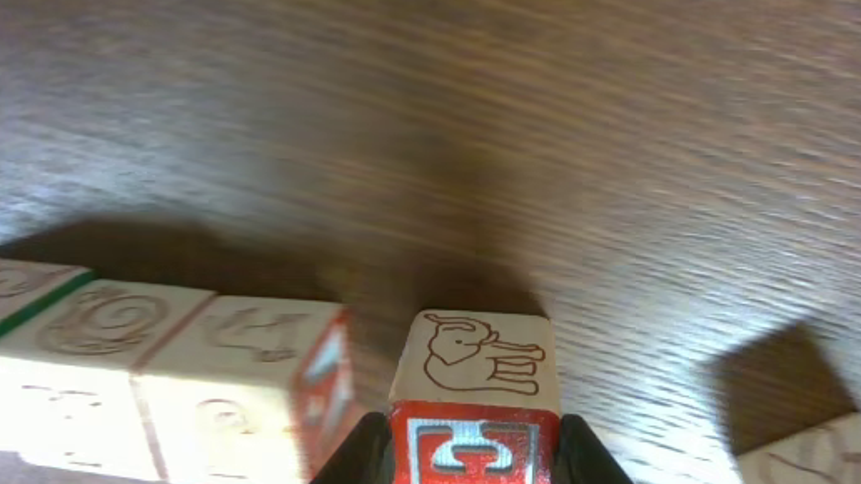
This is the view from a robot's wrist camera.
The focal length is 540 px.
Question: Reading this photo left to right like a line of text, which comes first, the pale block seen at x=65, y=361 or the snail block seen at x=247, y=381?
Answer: The pale block

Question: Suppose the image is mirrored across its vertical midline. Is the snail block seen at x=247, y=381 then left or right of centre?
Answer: Right

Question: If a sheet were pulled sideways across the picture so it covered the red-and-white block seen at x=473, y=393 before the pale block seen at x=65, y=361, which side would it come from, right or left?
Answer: Right

